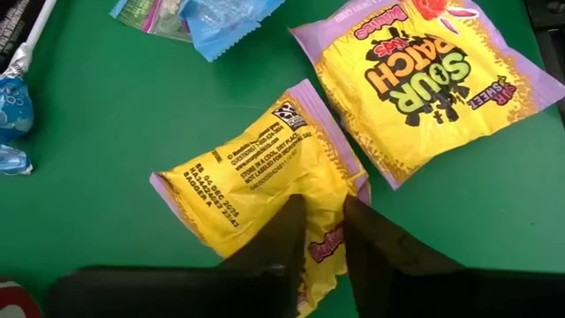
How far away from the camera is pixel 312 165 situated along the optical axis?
101 millimetres

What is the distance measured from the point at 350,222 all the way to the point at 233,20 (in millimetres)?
85

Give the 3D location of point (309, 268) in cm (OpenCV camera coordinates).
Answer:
(0.8, 3.6, 9.7)

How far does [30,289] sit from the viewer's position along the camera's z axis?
0.110 meters

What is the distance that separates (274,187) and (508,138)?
0.318 feet

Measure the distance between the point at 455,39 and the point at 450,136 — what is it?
4.1 centimetres

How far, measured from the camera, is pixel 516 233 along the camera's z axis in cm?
10.8

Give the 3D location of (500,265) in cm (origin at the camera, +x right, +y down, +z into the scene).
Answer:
(8.0, 3.9, 10.6)

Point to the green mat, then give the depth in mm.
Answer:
[106, 115], 123 mm

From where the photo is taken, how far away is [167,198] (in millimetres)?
110

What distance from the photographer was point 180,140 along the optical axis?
0.120 metres

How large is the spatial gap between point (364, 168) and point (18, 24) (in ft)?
0.525

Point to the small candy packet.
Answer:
(265, 172)

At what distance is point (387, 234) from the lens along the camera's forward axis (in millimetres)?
72

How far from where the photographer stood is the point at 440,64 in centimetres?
10.4

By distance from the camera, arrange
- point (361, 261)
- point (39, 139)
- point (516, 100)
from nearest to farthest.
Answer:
point (361, 261) < point (516, 100) < point (39, 139)

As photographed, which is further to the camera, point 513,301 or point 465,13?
point 465,13

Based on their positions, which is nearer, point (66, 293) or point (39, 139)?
point (66, 293)

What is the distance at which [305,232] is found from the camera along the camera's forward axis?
9.8 centimetres
